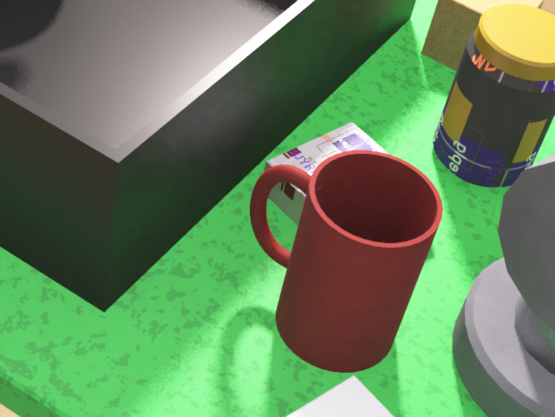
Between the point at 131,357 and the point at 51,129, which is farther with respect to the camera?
the point at 131,357

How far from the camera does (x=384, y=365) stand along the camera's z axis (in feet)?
2.172

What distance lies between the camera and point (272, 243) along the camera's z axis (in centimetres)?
67.1

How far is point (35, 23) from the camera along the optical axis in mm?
826

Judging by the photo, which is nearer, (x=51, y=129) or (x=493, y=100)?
(x=51, y=129)

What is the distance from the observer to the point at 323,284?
1.994ft

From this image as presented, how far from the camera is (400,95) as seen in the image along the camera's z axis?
2.772 ft

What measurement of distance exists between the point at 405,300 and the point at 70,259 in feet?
0.627

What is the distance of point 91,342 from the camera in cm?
63.8

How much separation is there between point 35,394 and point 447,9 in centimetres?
43.4

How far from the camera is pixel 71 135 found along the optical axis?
22.79 inches

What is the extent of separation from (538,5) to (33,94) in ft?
1.257

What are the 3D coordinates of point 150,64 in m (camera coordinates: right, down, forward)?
(-0.092, -0.104, 0.816)

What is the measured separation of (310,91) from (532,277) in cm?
25.3

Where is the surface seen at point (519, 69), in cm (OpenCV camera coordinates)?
(15.3, -8.8, 71.3)

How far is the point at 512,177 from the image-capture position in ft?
2.553

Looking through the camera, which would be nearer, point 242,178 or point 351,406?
point 351,406

